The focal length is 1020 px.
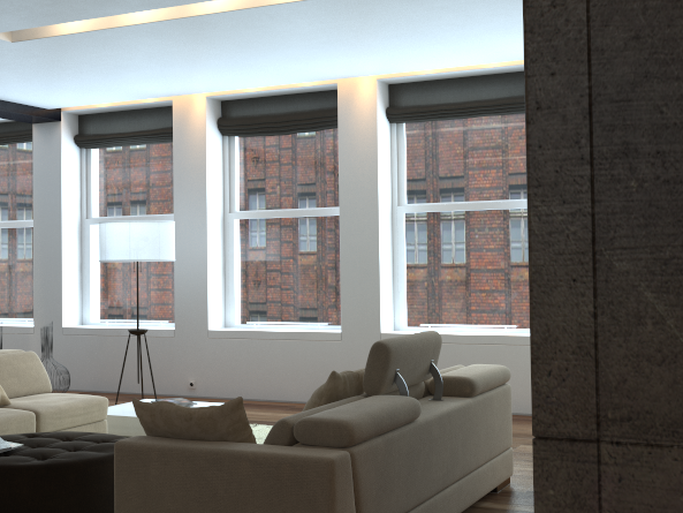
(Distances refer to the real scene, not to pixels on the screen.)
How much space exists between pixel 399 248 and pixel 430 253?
31 centimetres

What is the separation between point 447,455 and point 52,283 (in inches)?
275

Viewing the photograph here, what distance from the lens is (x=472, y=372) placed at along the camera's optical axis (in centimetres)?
567

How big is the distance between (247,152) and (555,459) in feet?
29.3

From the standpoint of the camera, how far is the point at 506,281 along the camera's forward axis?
9.22 metres

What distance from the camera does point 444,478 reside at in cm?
495

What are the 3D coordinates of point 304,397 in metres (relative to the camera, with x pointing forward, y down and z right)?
(9.67, 1.32, -0.35)

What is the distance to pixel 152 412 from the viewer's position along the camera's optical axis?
4232 mm

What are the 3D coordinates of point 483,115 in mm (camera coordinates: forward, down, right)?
(9264, -1271, 1278)

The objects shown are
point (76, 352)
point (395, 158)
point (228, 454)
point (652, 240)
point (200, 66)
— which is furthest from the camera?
point (76, 352)

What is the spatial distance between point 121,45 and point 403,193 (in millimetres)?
3161

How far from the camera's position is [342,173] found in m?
9.51

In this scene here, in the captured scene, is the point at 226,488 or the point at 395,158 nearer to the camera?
the point at 226,488

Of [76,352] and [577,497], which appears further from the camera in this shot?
[76,352]

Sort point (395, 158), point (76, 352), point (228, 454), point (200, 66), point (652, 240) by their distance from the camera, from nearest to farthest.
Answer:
point (652, 240) → point (228, 454) → point (200, 66) → point (395, 158) → point (76, 352)

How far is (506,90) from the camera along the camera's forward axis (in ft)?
30.1

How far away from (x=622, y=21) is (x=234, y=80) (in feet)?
25.8

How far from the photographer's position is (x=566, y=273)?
162 cm

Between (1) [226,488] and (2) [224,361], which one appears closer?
(1) [226,488]

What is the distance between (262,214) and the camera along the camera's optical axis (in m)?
10.2

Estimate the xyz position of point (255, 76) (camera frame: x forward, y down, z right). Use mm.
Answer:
(9092, -1611, -775)

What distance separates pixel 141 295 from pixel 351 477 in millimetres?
7238

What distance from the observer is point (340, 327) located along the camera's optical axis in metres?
9.87
